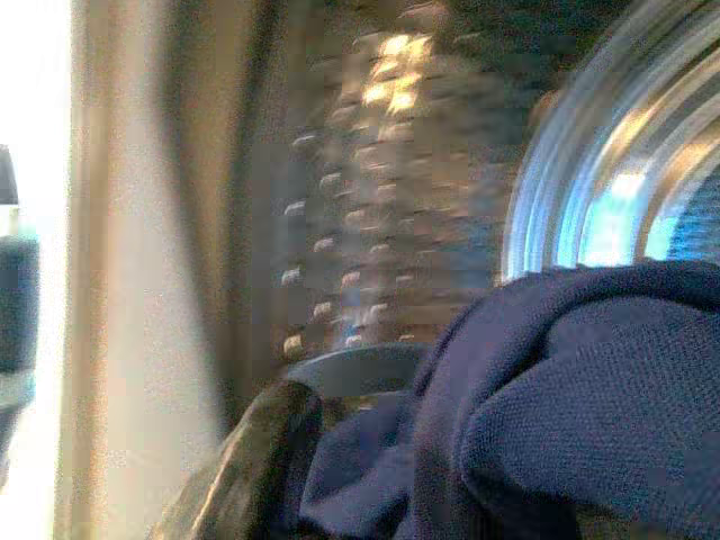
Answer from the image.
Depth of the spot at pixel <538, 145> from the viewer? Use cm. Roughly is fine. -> ~50 centimeters.
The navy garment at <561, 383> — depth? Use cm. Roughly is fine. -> ~6 centimeters.
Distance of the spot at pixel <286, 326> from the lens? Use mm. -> ~385 millimeters.
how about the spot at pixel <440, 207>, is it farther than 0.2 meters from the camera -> Yes.
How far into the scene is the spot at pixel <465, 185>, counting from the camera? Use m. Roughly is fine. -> ~0.49 meters.
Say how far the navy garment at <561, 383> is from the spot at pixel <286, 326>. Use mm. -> ~338 millimeters.
